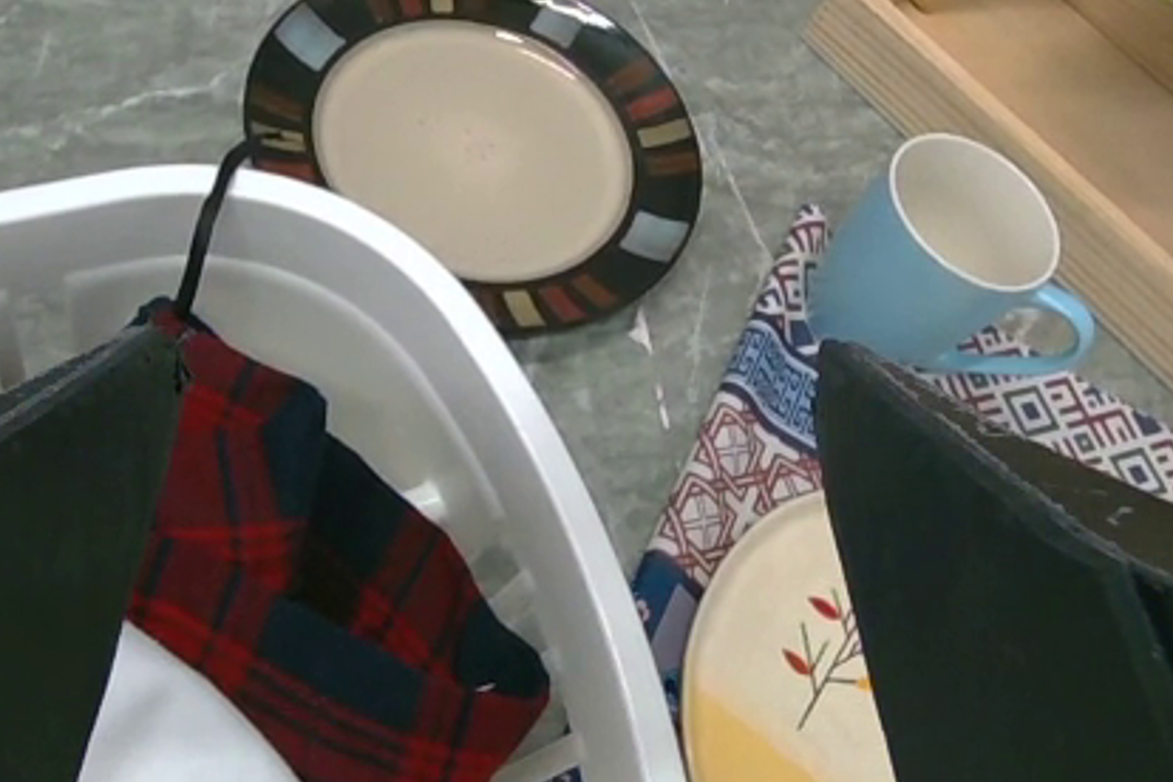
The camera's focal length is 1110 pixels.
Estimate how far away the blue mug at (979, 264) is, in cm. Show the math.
Real span: about 10.1 cm
Edges: (843, 223), (1068, 292)
Apparent span = sqrt((1068 - 843)^2 + (292 - 223)^2) = 235 px
Distance = focal length * real span / apparent span = 1110 * 10.1 / 235 = 47.7 cm
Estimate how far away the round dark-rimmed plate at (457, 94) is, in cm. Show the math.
Real span: about 22.3 cm
Edges: (300, 1), (675, 256)
Apparent span = sqrt((675 - 300)^2 + (256 - 1)^2) = 453 px
Distance = focal length * real span / apparent span = 1110 * 22.3 / 453 = 54.6 cm
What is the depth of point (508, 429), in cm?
30.4
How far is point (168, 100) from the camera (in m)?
0.526
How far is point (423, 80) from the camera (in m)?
0.562
